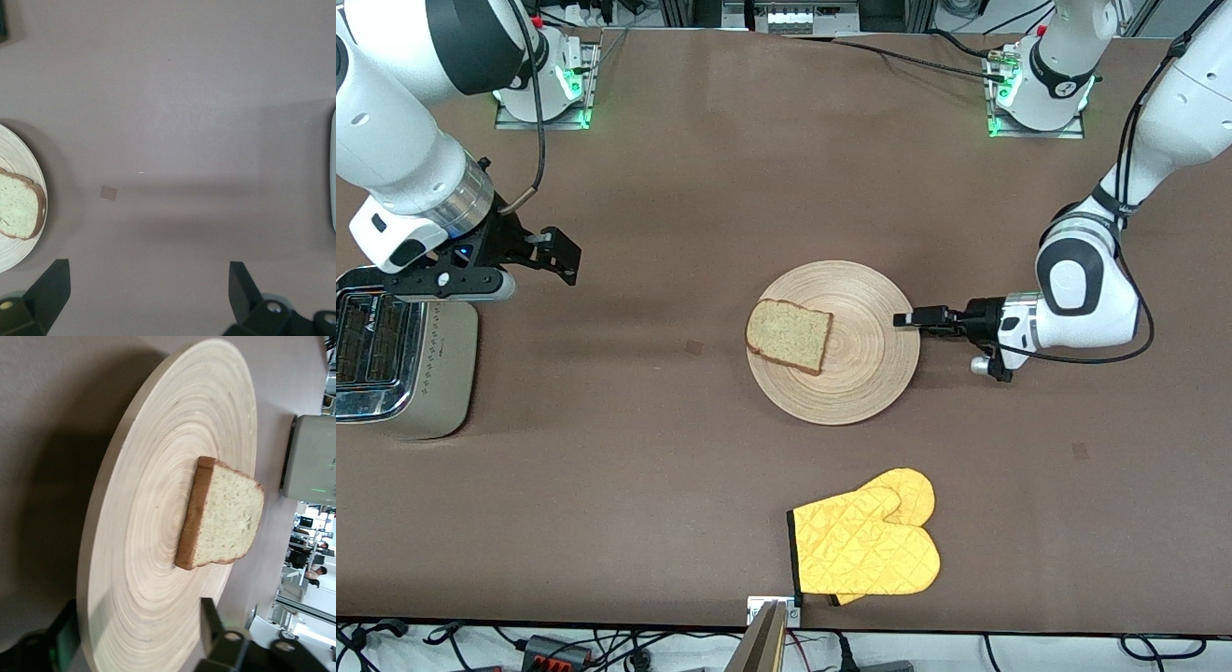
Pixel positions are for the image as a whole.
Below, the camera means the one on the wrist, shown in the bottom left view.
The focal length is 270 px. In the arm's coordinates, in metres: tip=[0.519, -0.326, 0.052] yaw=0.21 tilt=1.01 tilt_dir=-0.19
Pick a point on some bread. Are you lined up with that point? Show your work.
Bread: pixel (224, 514)
Going straight down, the gripper lands at: (117, 596)
Gap right in the picture ≈ 0.172 m
Gap up in the picture ≈ -0.011 m, after correcting for the viewing angle (in raw pixels, the point is above the landing spot)
Picture right, in the arm's axes = (cos(yaw), sin(yaw)) = (cos(0.21), sin(0.21)) = (0.978, 0.208)
Picture up, in the arm's axes = (-sin(yaw), cos(yaw)) = (-0.208, 0.978)
Move = gap right · picture right + gap up · picture up = 0.172 · (0.978, 0.208) + (-0.011) · (-0.208, 0.978) = (0.171, 0.025) m
Goal = tip + move = (0.519, -0.326) + (0.171, 0.025) = (0.690, -0.301) m
Distance to move = √(0.171² + 0.025²) = 0.173 m
Lined up (within 0.02 m)? 0.173 ≥ 0.02, so no
